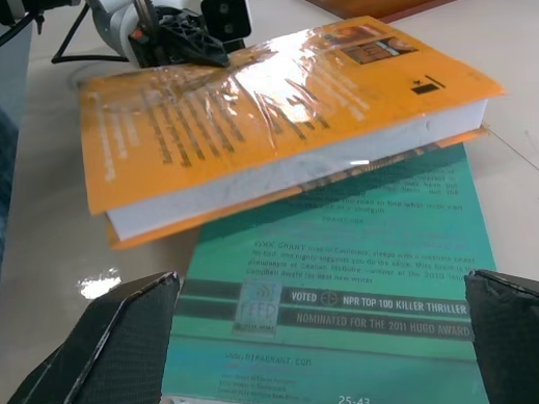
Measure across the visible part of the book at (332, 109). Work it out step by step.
True size ≈ 24.0 cm
Edges: (85, 167), (483, 75)
Size in the image = √((483 − 85)² + (167 − 75)²) = 408 px
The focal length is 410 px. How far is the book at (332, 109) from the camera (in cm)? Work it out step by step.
Depth = focal length × true size / size in the image = 410 × 24.0 / 408 = 24.1 cm
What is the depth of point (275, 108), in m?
0.25
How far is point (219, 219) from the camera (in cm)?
23.9
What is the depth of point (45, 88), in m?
0.42
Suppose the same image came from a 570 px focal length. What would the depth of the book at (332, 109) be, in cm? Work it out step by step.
Depth = focal length × true size / size in the image = 570 × 24.0 / 408 = 33.5 cm
